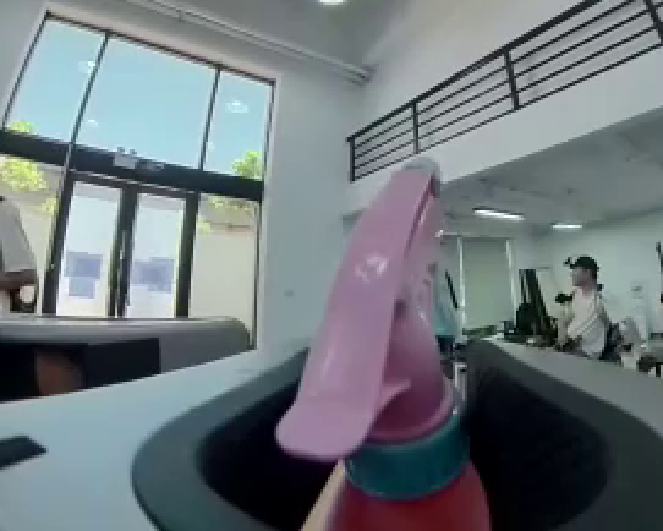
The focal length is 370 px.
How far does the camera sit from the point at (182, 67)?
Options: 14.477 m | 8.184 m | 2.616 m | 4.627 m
4.627 m
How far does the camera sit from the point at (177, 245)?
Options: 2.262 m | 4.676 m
4.676 m
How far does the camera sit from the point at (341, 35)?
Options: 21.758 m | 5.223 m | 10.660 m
5.223 m
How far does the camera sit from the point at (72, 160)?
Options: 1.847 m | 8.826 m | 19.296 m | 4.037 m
4.037 m
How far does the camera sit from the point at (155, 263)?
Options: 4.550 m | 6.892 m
4.550 m
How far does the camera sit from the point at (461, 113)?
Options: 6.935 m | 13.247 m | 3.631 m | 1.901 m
3.631 m
